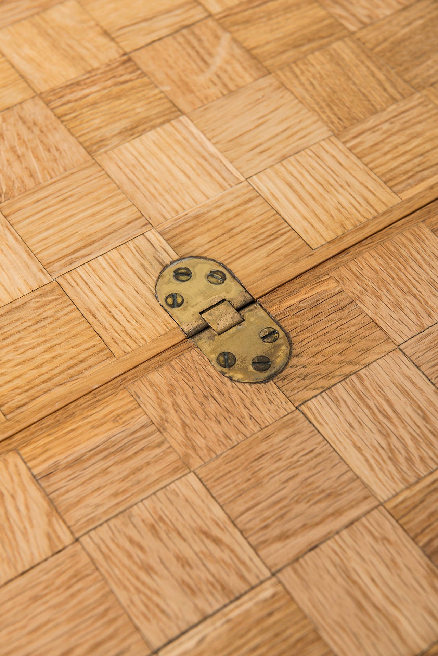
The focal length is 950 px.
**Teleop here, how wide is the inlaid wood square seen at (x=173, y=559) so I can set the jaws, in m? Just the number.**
0.044

